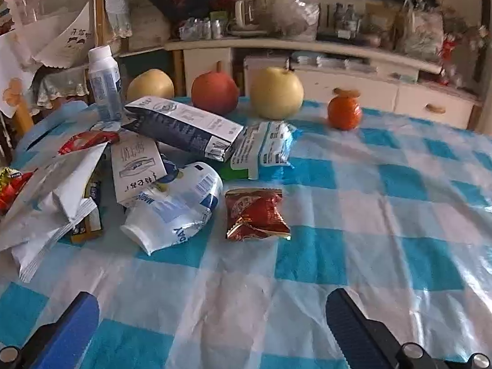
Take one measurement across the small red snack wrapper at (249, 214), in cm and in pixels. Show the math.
Physical size ≈ 4.2 cm
Edge pixels: (227, 215), (280, 213)
Apparent size = sqrt((280 - 227)^2 + (215 - 213)^2) = 53 px
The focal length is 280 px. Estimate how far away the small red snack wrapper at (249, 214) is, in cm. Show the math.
Depth = focal length * physical size / apparent size = 280 * 4.2 / 53 = 22.2 cm
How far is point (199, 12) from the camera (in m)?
1.182
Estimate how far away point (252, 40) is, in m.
1.134
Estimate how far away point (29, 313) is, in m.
0.178
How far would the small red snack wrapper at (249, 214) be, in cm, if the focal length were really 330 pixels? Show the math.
Depth = focal length * physical size / apparent size = 330 * 4.2 / 53 = 26.2 cm
